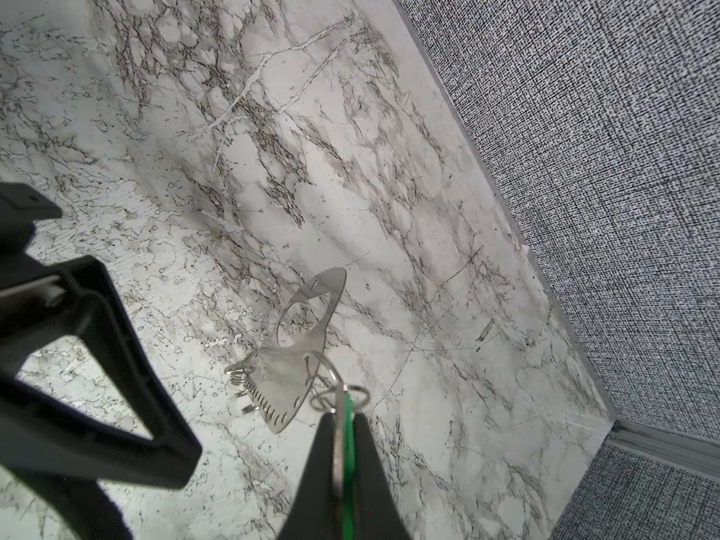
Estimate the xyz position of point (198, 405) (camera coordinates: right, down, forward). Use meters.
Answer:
(-0.164, 0.128, 0.304)

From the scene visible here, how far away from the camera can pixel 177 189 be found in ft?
1.036

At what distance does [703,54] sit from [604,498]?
2.014 ft

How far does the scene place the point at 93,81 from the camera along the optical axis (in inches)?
11.53

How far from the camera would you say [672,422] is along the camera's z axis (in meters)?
0.537

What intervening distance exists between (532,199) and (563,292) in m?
0.170

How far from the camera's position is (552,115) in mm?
435

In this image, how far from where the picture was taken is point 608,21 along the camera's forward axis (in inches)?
13.70

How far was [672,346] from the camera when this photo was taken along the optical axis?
0.476 meters

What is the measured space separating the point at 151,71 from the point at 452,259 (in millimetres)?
439

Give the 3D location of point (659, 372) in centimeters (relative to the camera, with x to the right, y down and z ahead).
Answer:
(47.5, 15.2, 51.1)

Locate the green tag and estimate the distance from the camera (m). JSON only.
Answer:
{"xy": [349, 458], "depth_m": 0.075}

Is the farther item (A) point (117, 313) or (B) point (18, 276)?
(A) point (117, 313)

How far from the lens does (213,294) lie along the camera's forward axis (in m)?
0.320

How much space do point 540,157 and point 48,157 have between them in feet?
2.012

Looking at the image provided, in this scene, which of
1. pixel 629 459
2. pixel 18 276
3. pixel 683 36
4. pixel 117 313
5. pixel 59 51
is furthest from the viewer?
pixel 629 459

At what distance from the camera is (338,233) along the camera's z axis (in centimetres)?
38.8

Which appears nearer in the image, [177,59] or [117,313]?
[117,313]
